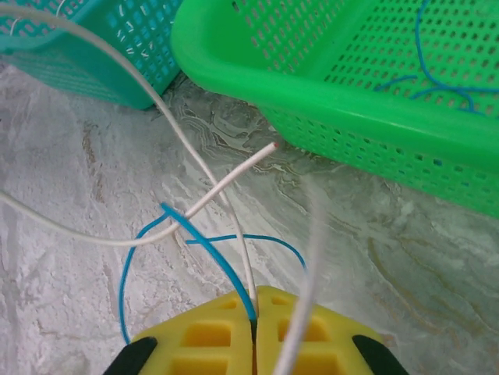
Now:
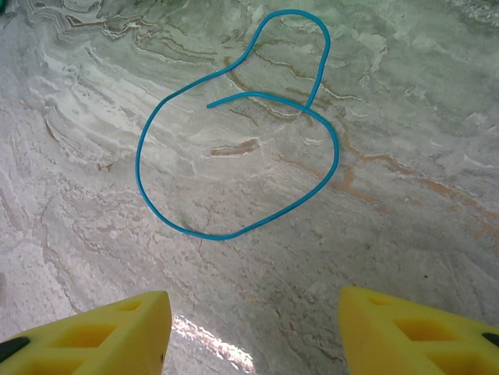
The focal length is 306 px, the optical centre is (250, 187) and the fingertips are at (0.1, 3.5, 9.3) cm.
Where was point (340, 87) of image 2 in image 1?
[492, 319]
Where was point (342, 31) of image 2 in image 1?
[497, 261]
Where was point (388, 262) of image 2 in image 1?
out of view
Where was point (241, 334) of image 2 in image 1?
out of view
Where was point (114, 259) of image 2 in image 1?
out of view
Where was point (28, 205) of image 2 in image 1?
[133, 298]
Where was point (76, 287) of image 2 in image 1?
out of view
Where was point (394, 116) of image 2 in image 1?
out of view
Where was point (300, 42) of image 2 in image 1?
[450, 254]
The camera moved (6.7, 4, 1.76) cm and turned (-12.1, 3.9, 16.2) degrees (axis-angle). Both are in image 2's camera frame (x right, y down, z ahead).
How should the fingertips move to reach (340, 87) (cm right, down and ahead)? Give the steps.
In image 1: (492, 319)
Lens distortion: small
With the camera's turn undone = (492, 319) rotated by (12.1, -3.9, -16.2) degrees = (467, 182)
Disparity in x = 467 - 340 = 127 px
Pixels from centre = 467 - 250 = 217 px
Depth = (focal length · move right - pixels from centre · move ahead) / disparity = (306 · 6.7 - 217 · 1.76) / 127 = (2050.2 - 381.92) / 127 = 1668.28 / 127 = 13.1 cm
Right of the camera = (x - centre x) · depth / focal length = (340 - 250) · 13.1 / 306 = 3.9 cm
Down from the camera = (y - centre y) · depth / focal length = (87 - 187) · 13.1 / 306 = -4.3 cm
Offset = (right, down, depth) - fingertips = (3.9, -4.3, 13.1) - (0.1, 3.5, 9.3) = (3.8, -7.8, 3.8) cm
Between the fingers? no
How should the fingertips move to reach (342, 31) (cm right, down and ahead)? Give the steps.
In image 1: (497, 261)
Lens distortion: small
With the camera's turn undone = (497, 261) rotated by (12.1, -3.9, -16.2) degrees = (465, 129)
Disparity in x = 465 - 342 = 123 px
Pixels from centre = 465 - 250 = 215 px
Depth = (focal length · move right - pixels from centre · move ahead) / disparity = (306 · 6.7 - 215 · 1.76) / 123 = (2050.2 - 378.4) / 123 = 1671.8 / 123 = 13.6 cm
Right of the camera = (x - centre x) · depth / focal length = (342 - 250) · 13.6 / 306 = 4.1 cm
Down from the camera = (y - centre y) · depth / focal length = (31 - 187) · 13.6 / 306 = -6.9 cm
Offset = (right, down, depth) - fingertips = (4.1, -6.9, 13.6) - (0.1, 3.5, 9.3) = (4.0, -10.4, 4.3) cm
Between the fingers? no
